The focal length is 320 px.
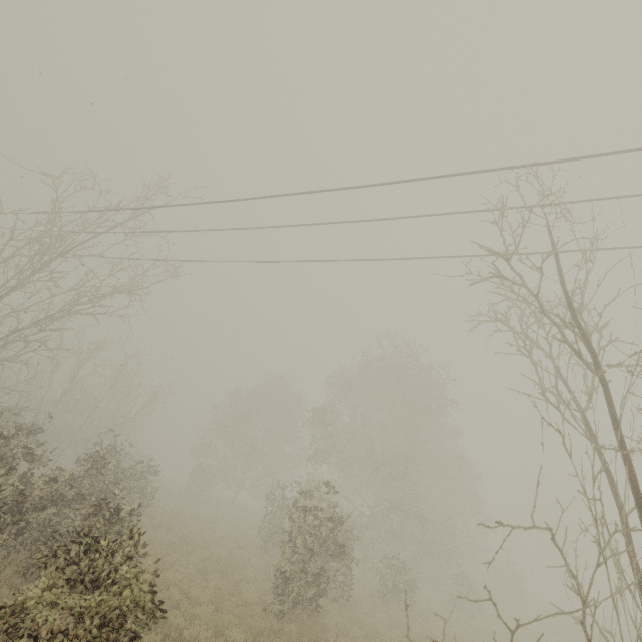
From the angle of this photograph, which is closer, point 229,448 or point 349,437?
point 349,437

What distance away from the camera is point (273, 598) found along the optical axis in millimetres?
10211

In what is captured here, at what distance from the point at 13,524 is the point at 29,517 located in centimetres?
56

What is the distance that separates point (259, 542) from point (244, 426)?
17522mm

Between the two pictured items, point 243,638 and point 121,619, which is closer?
point 121,619

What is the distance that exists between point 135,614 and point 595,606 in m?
6.24

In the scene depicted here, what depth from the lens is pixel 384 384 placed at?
26391mm

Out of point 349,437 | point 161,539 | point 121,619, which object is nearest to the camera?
point 121,619

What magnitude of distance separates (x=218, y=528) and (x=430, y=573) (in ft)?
55.2

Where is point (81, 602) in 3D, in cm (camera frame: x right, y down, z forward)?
(-330, 388, 442)

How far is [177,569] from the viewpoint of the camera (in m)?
11.8

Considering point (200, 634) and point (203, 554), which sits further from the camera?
point (203, 554)

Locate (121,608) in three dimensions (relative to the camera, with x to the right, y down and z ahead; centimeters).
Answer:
(-321, 463, 517)

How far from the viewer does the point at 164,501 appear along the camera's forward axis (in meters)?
24.6

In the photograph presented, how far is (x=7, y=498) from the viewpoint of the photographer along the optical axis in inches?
297

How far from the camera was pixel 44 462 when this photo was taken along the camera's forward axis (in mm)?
10242

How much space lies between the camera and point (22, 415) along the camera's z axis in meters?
22.8

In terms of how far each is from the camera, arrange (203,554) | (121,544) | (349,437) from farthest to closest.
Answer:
(349,437), (203,554), (121,544)

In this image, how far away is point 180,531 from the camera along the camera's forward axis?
16719 millimetres

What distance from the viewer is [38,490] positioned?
8.11m
